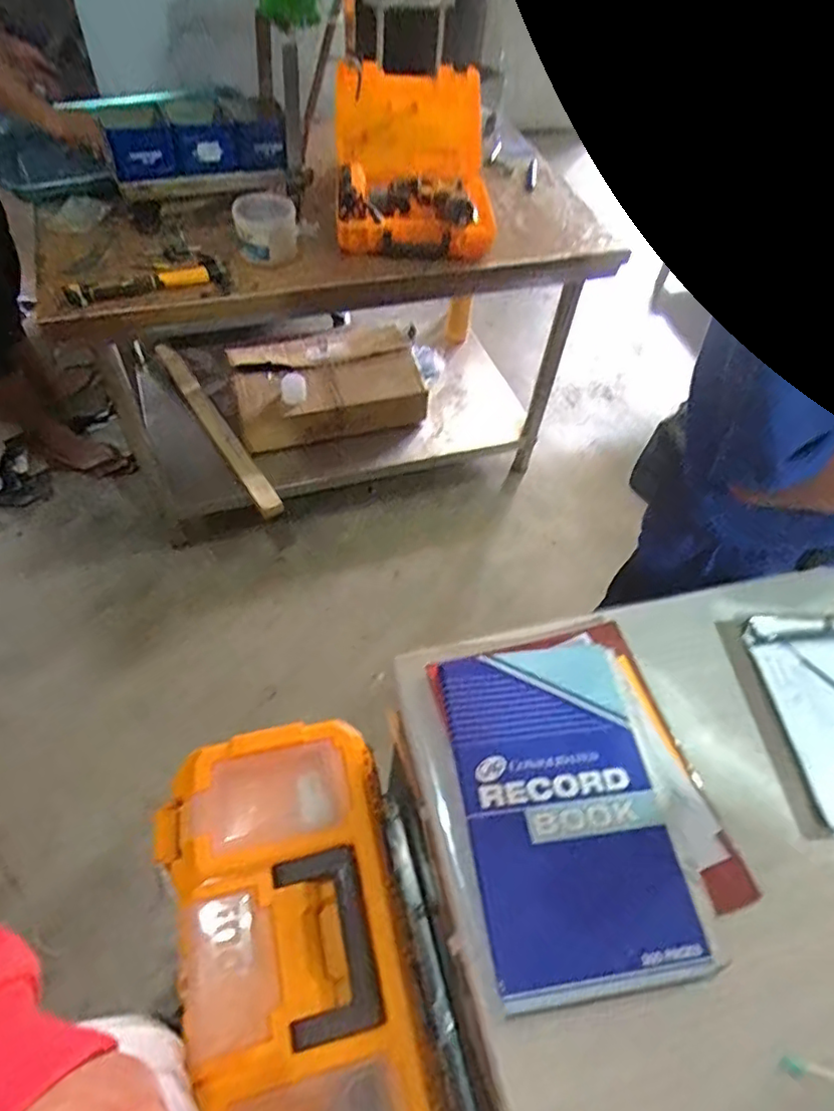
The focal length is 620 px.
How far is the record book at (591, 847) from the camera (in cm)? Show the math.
Opposite edges: (539, 650), (610, 995)
Physical span: about 31.1 cm
Span in pixels = sqrt((610 - 539)^2 + (995 - 650)^2) = 352 px
Depth = focal length * physical span / span in pixels = 620 * 31.1 / 352 = 54.8 cm
